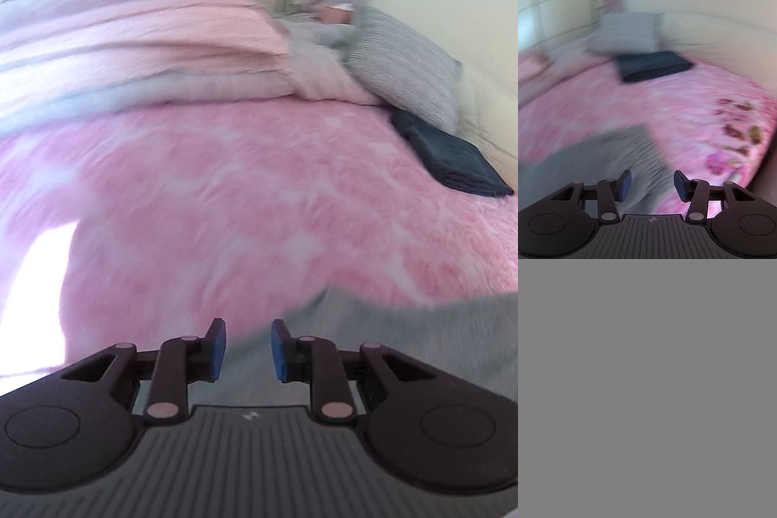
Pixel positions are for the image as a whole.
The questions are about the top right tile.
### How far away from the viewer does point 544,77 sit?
I'd say 592 millimetres.

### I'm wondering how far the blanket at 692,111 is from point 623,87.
Best guess: 282 millimetres.

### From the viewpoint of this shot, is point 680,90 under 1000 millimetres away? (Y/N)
Y

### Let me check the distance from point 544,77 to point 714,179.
Straight line: 826 millimetres.

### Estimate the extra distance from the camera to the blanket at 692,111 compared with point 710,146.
Looks like 92 millimetres.

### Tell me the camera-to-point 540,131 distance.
Around 409 millimetres.

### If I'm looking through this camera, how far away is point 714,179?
Depth: 250 millimetres.

